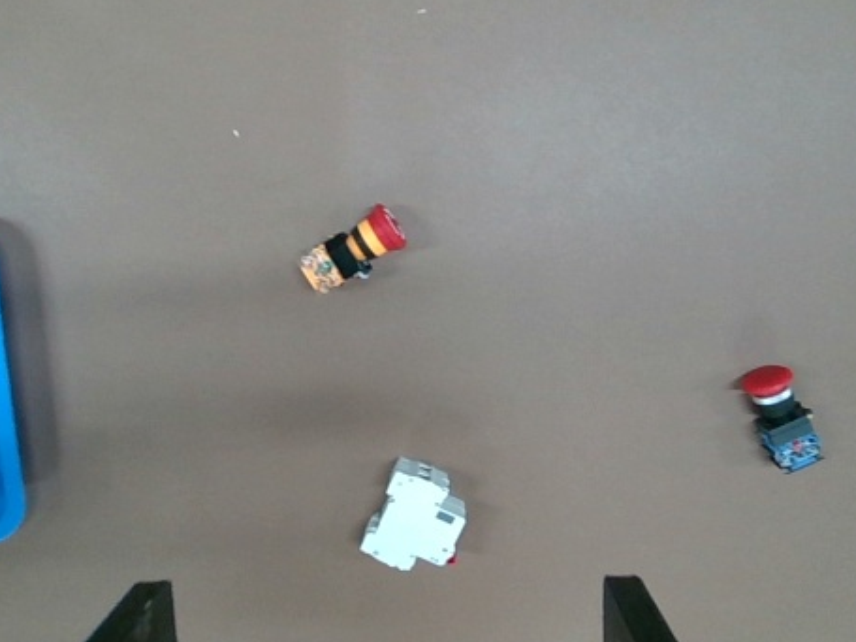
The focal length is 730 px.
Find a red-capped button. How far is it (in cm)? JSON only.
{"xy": [764, 381], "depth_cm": 55.6}
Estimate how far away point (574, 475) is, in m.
0.596
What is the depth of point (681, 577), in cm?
60.9
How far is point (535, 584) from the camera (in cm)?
61.4
